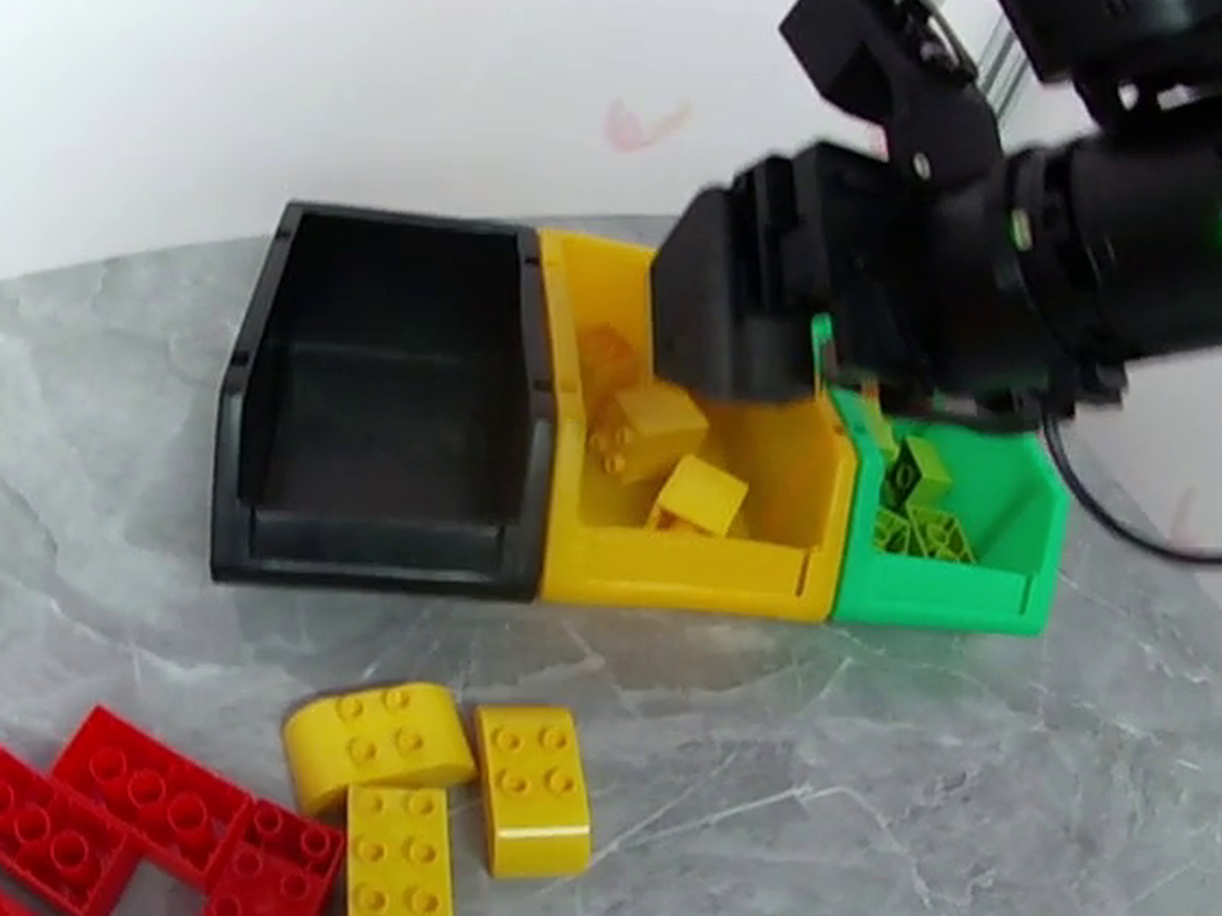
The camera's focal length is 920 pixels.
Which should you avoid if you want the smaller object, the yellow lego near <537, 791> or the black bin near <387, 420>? the black bin
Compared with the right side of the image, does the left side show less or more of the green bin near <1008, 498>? less
